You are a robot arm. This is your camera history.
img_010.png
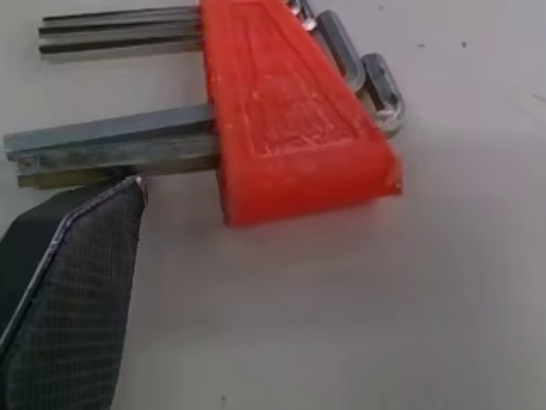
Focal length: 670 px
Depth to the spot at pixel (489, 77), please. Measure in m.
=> 0.130 m
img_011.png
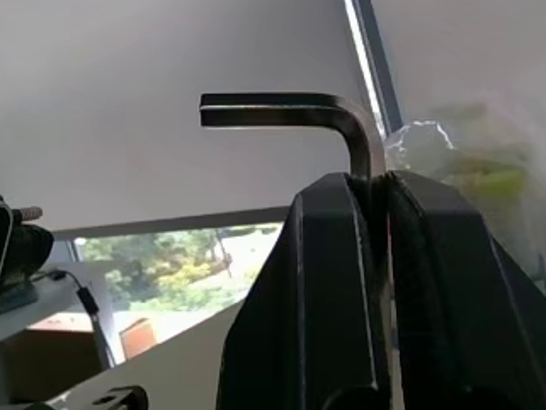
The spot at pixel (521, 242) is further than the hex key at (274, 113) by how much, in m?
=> 0.394 m
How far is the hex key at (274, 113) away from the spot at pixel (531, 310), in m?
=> 0.053 m
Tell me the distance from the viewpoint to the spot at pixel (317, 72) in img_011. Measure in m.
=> 0.939 m
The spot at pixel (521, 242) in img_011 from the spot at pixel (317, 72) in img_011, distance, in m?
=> 0.504 m
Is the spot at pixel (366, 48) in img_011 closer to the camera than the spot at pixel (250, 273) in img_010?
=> no
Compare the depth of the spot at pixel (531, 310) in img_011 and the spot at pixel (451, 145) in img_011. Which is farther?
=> the spot at pixel (451, 145) in img_011
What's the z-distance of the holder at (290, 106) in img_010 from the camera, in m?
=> 0.105 m
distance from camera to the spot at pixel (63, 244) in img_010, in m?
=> 0.072 m
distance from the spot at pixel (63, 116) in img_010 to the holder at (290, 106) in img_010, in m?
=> 0.039 m
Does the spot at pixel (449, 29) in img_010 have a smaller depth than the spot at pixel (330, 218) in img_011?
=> no
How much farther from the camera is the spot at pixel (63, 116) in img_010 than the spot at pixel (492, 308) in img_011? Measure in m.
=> 0.047 m
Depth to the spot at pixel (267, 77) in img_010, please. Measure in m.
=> 0.108 m
